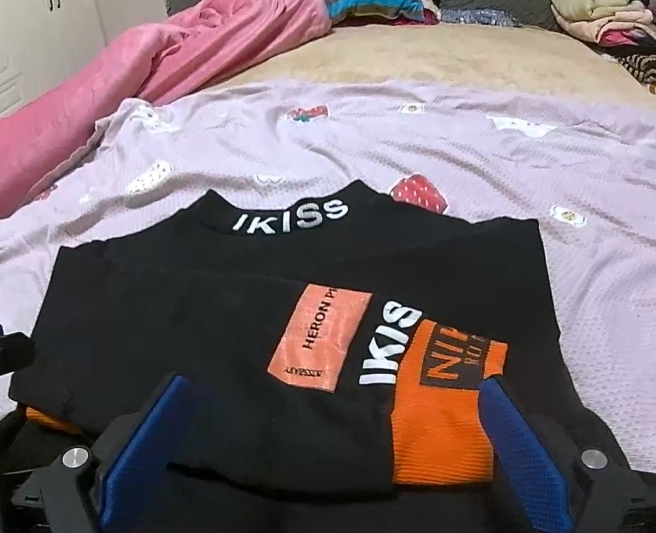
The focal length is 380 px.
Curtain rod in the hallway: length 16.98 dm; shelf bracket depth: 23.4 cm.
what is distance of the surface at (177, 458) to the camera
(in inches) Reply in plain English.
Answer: The range from the camera to the surface at (177, 458) is 6.3 inches.
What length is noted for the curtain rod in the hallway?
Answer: The hallway curtain rod is noted as 16.98 dm long.
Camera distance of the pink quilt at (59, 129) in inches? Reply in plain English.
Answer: From the lens, the pink quilt at (59, 129) is about 20.4 inches away.
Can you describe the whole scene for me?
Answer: A folded black garment with white lettering and orange details lies on a pale lilac sheet with strawberry prints. Two blue-padded gripper fingers reach in from the bottom of the view. Behind it are a pink quilt, a beige surface and some folded fabrics, with white cabinet doors at the upper left.
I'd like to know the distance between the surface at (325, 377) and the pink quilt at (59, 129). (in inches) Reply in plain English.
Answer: The vector from the surface at (325, 377) to the pink quilt at (59, 129) has a length of 25.6 inches.
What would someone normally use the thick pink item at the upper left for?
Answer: It looks like a quilt or blanket, which is normally used to keep warm in bed.
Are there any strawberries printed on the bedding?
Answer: Yes, there are.
